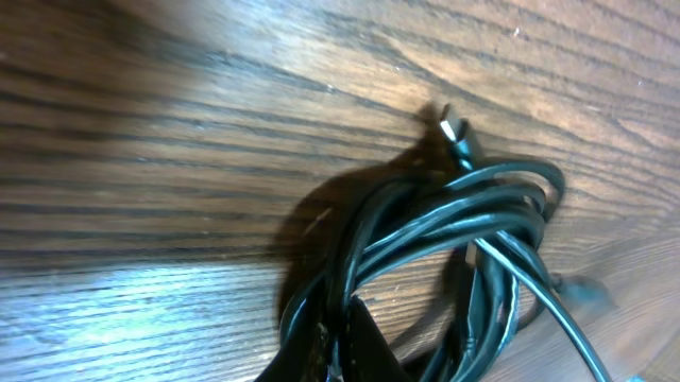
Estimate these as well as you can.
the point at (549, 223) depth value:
17.2cm
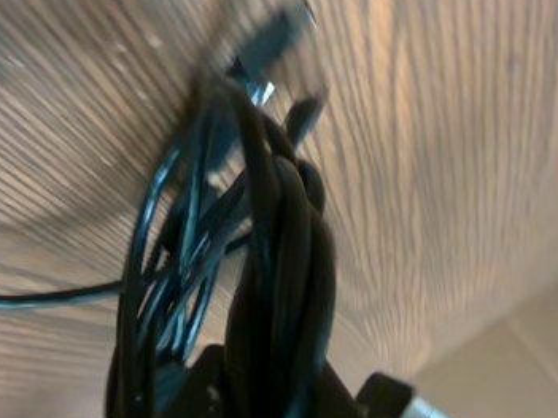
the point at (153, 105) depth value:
16.9cm
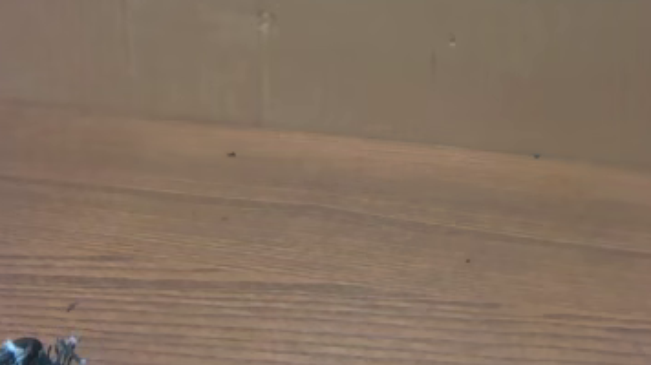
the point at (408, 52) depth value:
58.4cm
